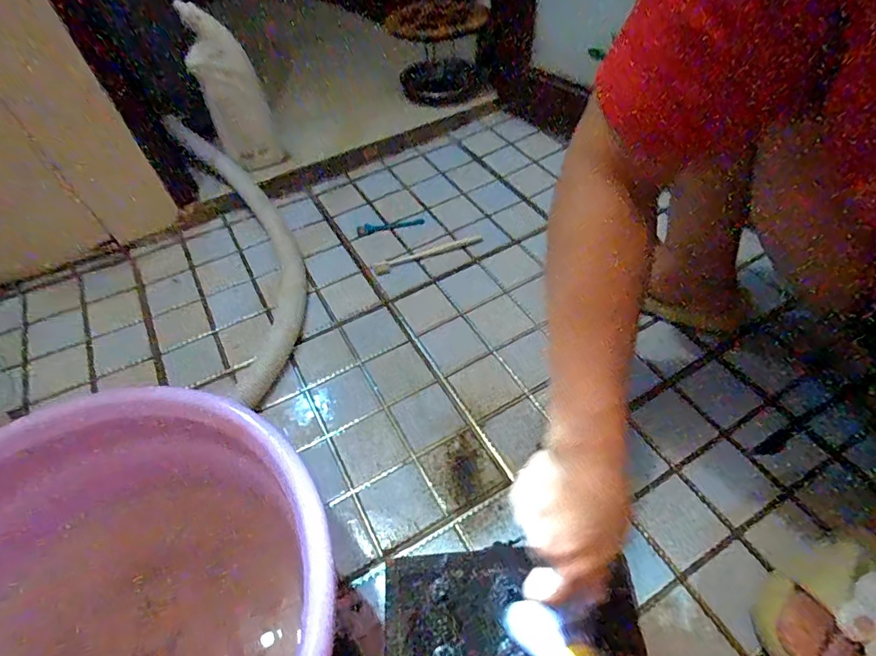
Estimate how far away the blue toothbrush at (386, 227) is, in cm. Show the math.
Opposite edges: (356, 232), (424, 218)
True size parallel to the image plane ≈ 11.4 cm
Size in pixels = √((424 − 356)² + (232 − 218)²) = 69 px
Focal length ≈ 450 px
Distance = focal length × true size ÷ size in pixels = 450 × 11.4 ÷ 69 = 74.3 cm
